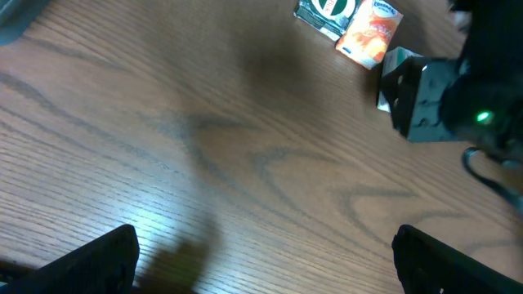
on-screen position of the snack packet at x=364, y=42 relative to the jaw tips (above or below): above
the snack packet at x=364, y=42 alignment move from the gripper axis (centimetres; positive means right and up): [11.4, 4.8]
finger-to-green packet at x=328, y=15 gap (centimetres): 27.7
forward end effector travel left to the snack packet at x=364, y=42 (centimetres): 24.9
